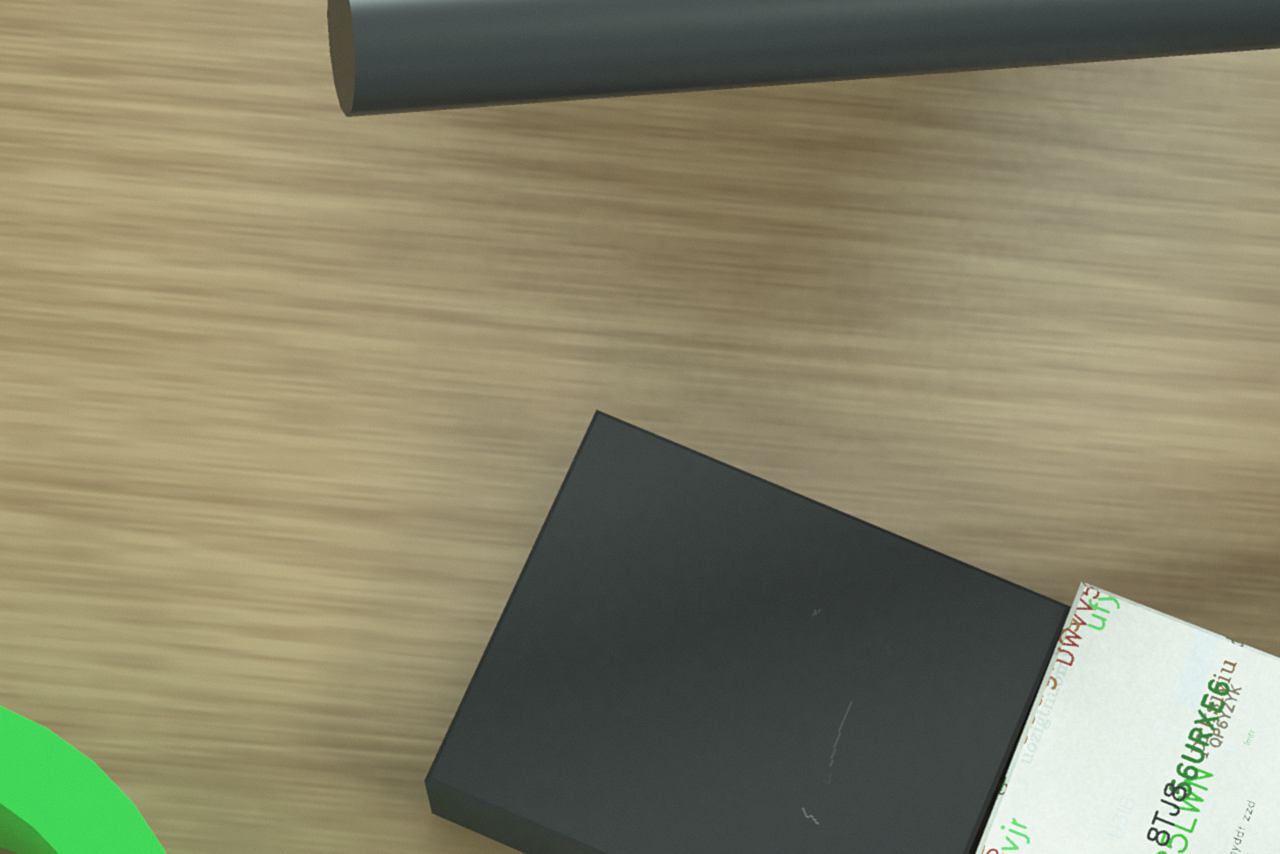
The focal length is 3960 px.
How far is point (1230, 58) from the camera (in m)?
0.686
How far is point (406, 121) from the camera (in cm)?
68.3
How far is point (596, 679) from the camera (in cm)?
62.6
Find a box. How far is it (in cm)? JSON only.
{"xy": [736, 674], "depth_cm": 62.6}
